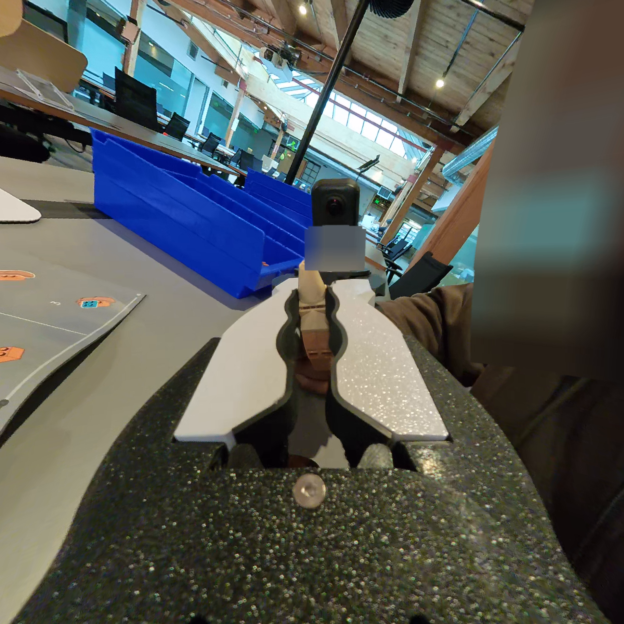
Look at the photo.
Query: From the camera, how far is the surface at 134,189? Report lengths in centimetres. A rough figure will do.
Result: 35
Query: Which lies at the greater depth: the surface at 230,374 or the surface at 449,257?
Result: surface at 449,257
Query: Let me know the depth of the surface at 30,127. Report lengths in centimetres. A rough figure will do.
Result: 135
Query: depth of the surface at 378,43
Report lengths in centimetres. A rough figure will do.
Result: 393
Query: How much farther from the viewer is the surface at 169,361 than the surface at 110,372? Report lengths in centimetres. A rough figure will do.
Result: 3
